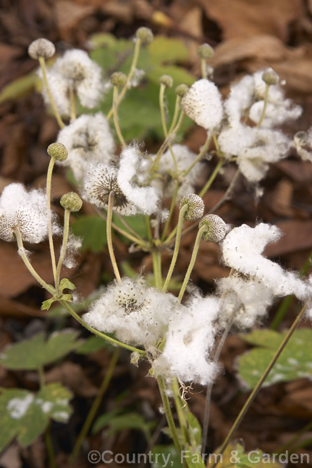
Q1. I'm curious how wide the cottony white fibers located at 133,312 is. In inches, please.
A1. roughly 1.9 inches

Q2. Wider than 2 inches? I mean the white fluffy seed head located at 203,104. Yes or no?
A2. no

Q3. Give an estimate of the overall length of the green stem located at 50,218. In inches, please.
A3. roughly 2.8 inches

